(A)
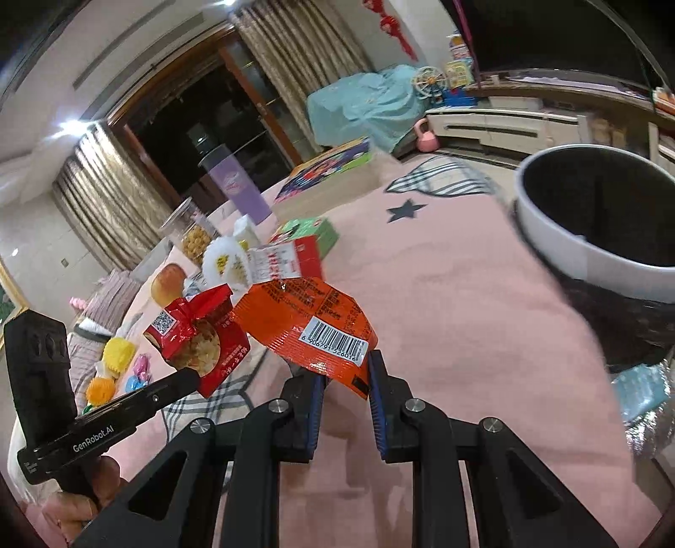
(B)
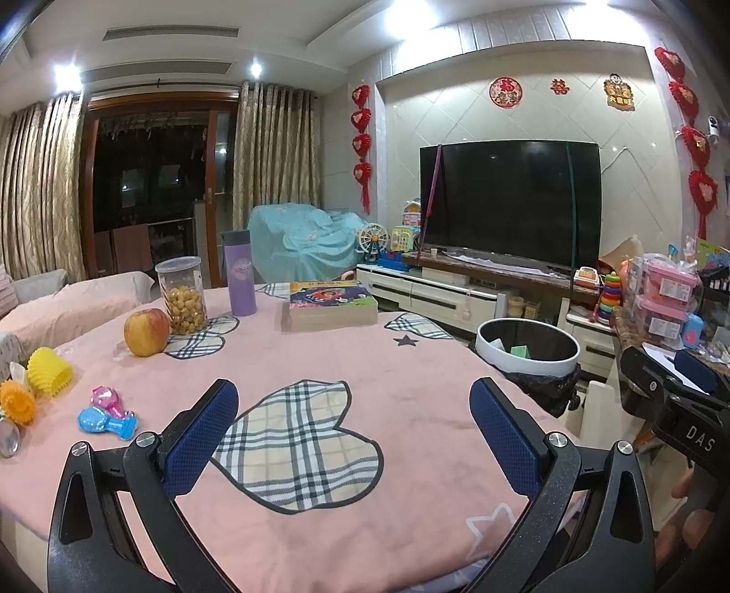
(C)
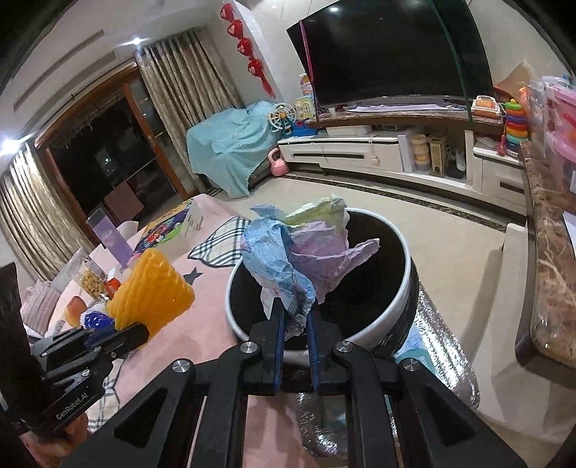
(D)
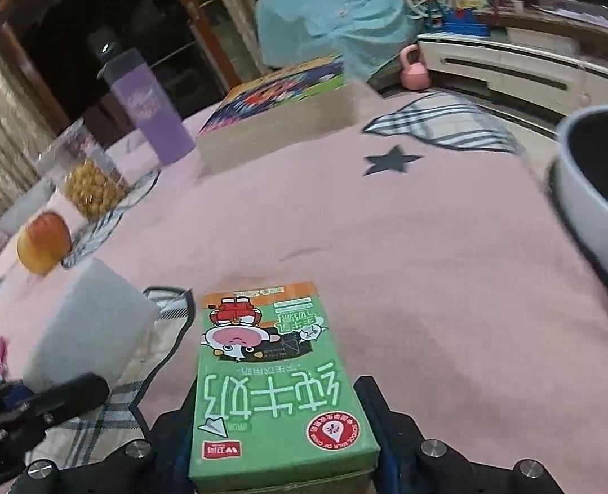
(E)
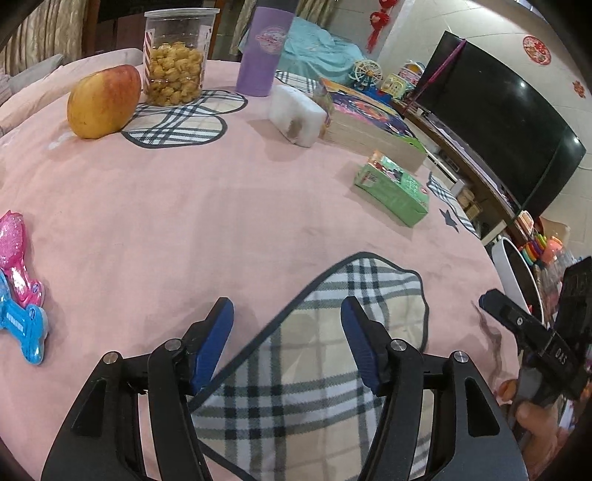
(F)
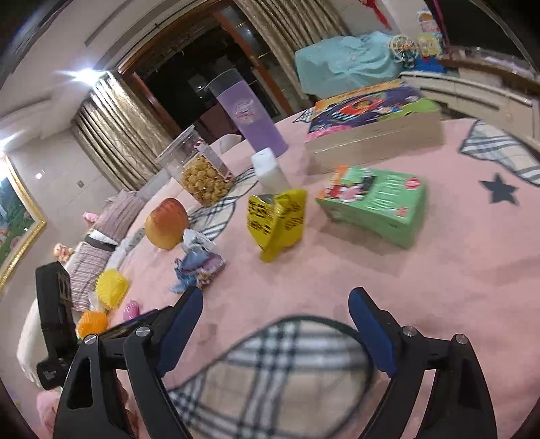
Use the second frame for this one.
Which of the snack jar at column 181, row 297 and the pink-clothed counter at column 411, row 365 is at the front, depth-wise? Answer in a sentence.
Pretty sure it's the pink-clothed counter.
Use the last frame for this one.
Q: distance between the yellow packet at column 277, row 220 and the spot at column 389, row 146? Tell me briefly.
~16.0 cm
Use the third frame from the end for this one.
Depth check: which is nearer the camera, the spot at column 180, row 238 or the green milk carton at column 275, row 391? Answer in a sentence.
The green milk carton at column 275, row 391 is in front.
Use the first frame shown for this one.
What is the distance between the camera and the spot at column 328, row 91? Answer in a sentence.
That's 185.1 cm.
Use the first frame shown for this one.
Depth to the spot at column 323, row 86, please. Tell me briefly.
Maybe 201.1 cm.
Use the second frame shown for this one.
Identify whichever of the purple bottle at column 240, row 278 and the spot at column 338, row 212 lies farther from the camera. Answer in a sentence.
My answer is the spot at column 338, row 212.
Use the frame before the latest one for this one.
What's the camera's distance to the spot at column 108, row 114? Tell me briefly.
Maybe 15.1 cm.
